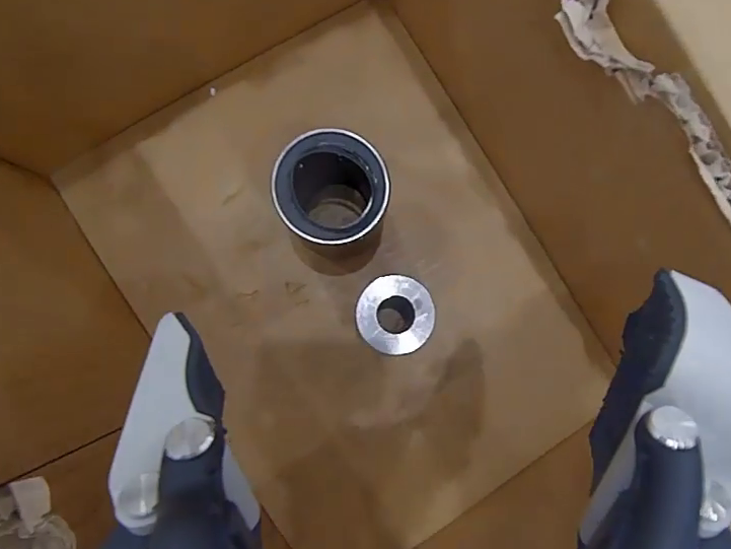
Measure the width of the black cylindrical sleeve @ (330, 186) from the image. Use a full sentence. The estimated width of the black cylindrical sleeve @ (330, 186) is 5.0 cm.
